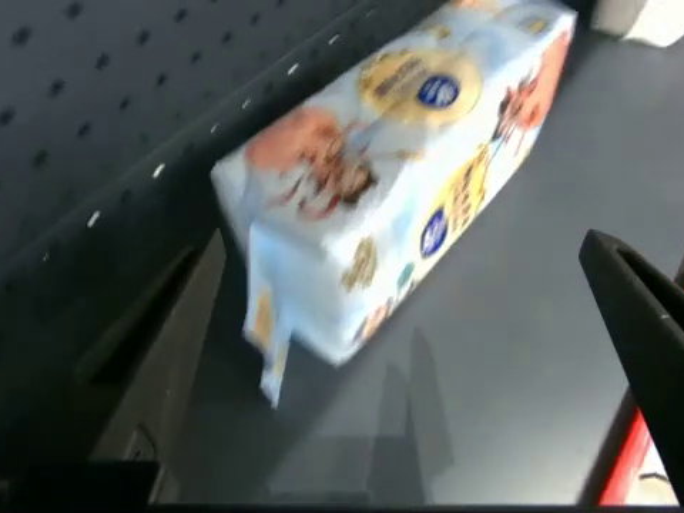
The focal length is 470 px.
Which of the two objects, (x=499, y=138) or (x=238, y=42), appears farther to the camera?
(x=238, y=42)

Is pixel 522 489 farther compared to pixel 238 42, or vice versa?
pixel 238 42

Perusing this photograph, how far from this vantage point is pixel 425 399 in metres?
0.242

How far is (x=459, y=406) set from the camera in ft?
0.781

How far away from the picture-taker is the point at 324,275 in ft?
0.608

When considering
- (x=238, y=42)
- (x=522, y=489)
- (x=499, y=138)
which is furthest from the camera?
(x=238, y=42)

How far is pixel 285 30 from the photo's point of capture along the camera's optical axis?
1.086 feet

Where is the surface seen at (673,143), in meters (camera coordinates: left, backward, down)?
(-0.250, -0.332, -0.085)

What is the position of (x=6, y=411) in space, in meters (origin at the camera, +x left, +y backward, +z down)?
(0.188, -0.267, 0.087)

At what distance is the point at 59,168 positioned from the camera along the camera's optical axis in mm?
262

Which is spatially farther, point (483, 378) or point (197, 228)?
point (197, 228)

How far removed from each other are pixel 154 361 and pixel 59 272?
0.240 metres

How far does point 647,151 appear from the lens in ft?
1.079

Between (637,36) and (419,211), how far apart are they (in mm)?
347

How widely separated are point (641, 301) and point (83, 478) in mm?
102

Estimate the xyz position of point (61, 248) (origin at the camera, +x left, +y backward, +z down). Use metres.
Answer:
(0.166, -0.282, -0.004)

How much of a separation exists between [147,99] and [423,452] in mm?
251

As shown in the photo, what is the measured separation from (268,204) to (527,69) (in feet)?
0.506

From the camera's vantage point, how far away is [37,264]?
27.5cm

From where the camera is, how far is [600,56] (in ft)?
1.326

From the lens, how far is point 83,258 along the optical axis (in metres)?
0.293

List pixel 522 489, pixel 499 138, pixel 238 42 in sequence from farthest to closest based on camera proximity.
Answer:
pixel 238 42 → pixel 499 138 → pixel 522 489

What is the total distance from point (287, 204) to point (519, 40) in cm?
15.6
